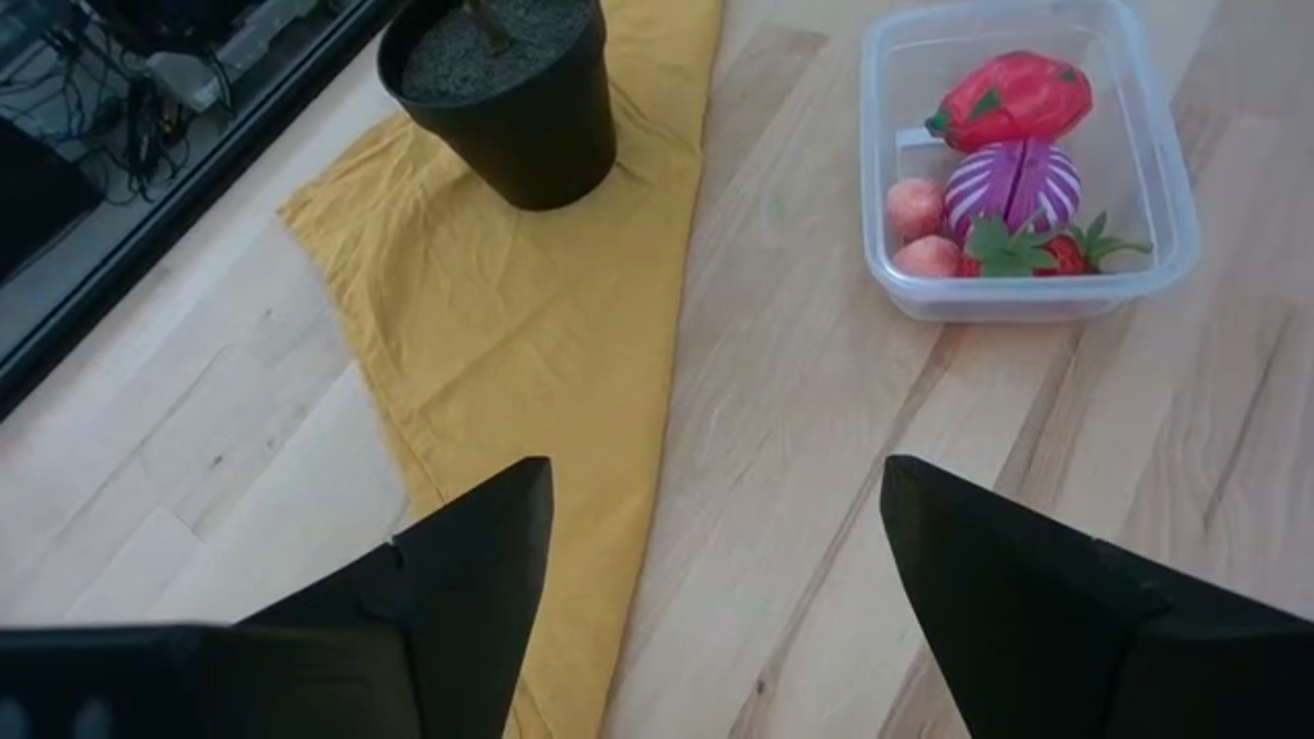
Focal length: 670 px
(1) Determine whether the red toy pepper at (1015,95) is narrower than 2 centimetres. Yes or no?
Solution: no
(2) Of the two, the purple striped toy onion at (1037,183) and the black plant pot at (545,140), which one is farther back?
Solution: The black plant pot lies farther out.
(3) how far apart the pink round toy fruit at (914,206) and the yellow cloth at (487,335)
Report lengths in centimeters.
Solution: Around 22.7 centimetres.
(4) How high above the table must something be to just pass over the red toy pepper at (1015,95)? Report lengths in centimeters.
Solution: Its top is 4.7 centimetres up.
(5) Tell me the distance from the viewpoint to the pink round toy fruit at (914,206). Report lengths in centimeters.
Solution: Estimated at 30.8 centimetres.
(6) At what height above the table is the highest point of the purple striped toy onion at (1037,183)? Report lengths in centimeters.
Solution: Its top is 4.2 centimetres up.
